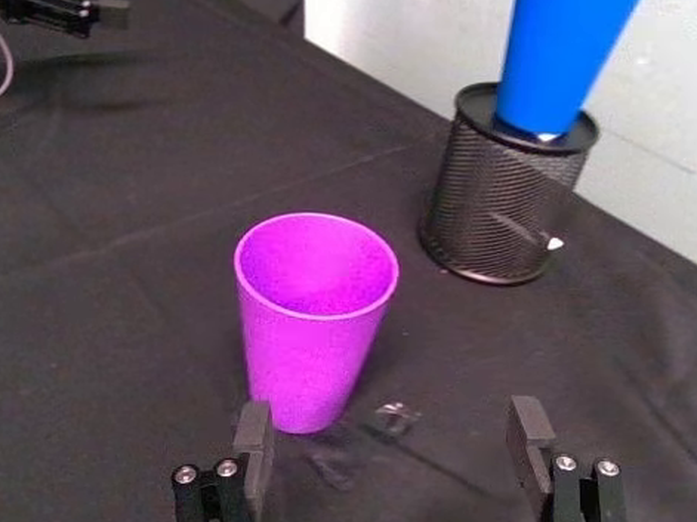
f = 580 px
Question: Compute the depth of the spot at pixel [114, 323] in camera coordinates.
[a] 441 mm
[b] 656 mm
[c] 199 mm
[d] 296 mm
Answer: d

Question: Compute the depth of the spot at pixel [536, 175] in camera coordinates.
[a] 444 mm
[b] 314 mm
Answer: b

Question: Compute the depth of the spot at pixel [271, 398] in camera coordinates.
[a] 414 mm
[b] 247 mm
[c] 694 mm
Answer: b

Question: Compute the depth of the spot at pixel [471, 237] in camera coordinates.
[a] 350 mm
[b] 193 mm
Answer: a

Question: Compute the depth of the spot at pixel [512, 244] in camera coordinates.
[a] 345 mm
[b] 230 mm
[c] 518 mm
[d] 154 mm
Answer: a

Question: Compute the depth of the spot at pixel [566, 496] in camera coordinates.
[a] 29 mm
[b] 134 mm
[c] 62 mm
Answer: b

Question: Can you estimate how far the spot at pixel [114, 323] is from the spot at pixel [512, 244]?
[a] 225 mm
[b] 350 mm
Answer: a

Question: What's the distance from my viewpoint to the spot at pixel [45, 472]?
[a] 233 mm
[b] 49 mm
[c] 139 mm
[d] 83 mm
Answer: a

